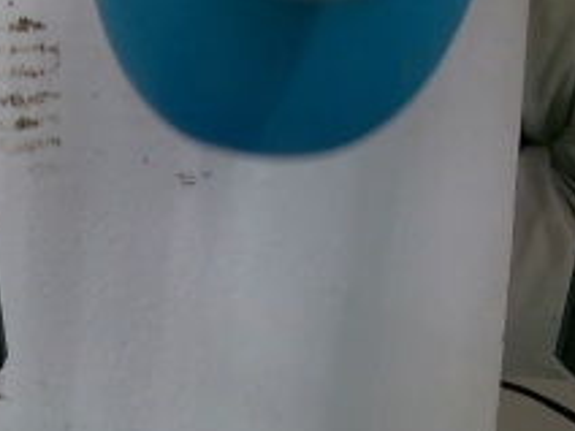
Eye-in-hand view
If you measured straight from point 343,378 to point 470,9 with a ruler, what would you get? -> around 19.2 centimeters
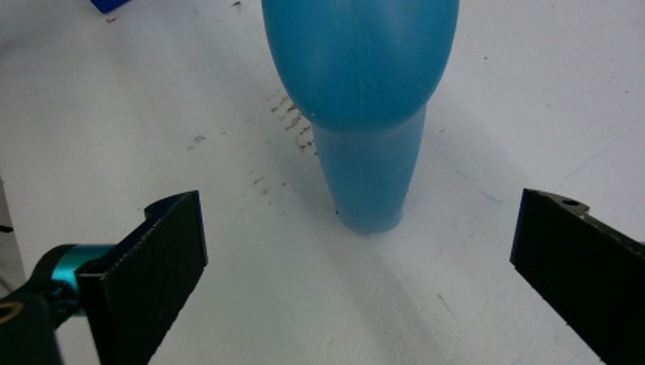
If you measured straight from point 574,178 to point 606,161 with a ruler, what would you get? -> around 2.4 centimeters
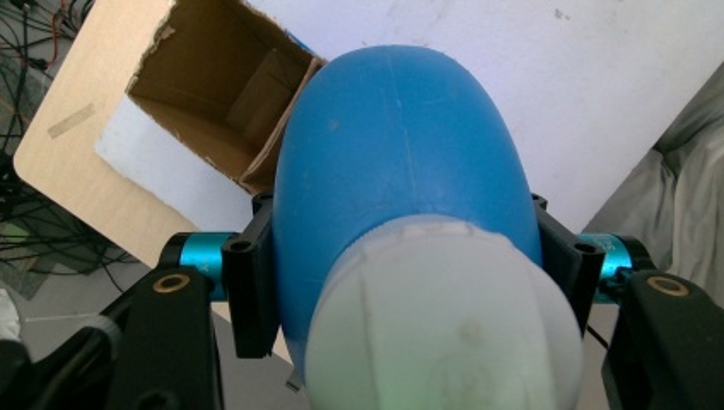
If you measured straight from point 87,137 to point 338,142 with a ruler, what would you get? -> around 48.2 centimeters
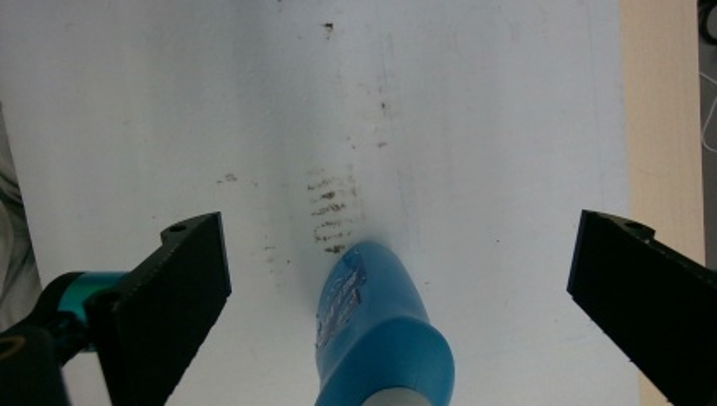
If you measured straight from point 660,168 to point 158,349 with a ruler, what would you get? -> around 42.1 centimeters
